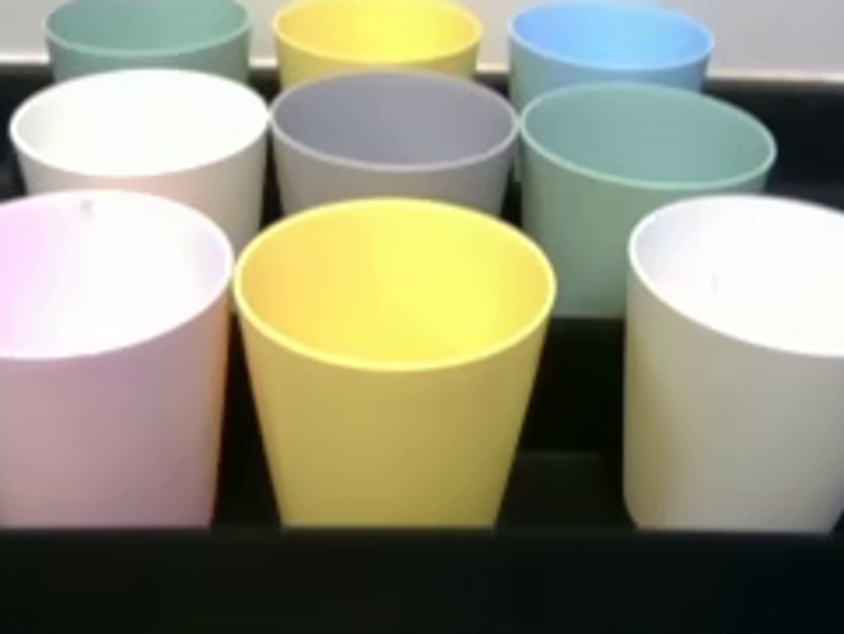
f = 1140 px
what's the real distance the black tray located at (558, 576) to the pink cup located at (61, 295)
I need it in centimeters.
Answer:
14.1 cm.
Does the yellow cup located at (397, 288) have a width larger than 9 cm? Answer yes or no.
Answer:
No.
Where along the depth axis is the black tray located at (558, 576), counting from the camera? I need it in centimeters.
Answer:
26.5 cm.
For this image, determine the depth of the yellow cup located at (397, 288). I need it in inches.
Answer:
11.7 in.
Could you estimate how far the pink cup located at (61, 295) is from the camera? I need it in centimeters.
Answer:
28.6 cm.
